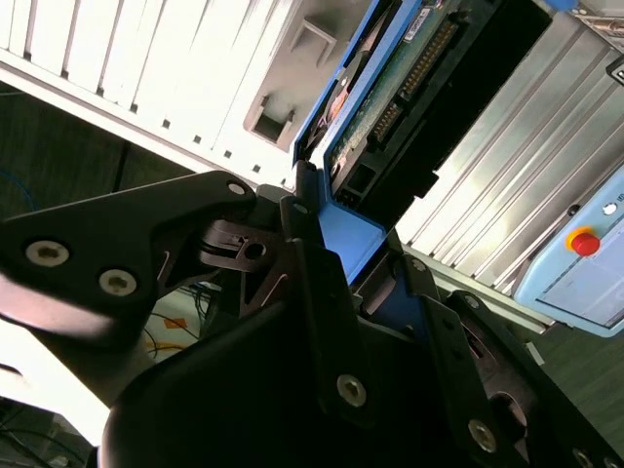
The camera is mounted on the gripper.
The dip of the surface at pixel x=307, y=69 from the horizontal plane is 2 deg.
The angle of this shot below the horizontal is 59 deg.
